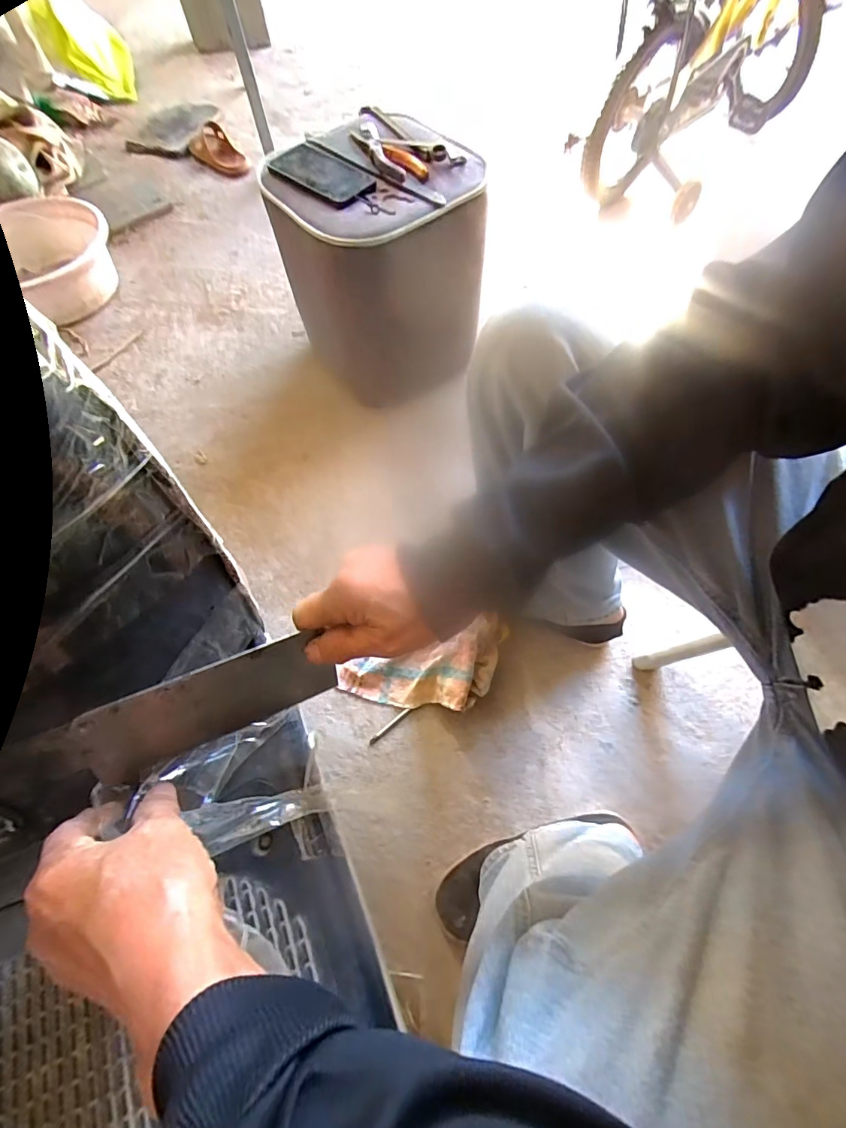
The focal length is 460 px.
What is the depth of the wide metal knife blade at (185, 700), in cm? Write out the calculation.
Opposite edges: (71, 752), (314, 633)
Actual size ≈ 17.2 cm
Apparent size = √((314 − 71)² + (752 − 633)²) = 271 px
Distance from the camera = focal length × actual size ÷ apparent size = 460 × 17.2 ÷ 271 = 29.2 cm
